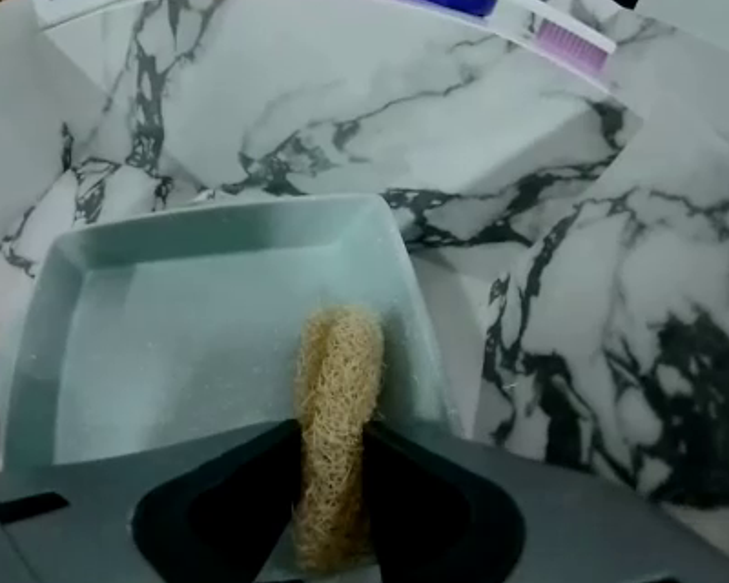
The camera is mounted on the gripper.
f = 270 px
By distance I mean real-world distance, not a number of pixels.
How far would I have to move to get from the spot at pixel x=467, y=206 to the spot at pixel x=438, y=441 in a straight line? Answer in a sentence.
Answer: The spot at pixel x=467, y=206 and the spot at pixel x=438, y=441 are 11.0 cm apart.
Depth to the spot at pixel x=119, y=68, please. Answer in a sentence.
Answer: Along the camera's viewing axis, the spot at pixel x=119, y=68 is 9.9 cm out.
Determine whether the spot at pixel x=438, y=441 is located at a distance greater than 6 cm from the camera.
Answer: Yes
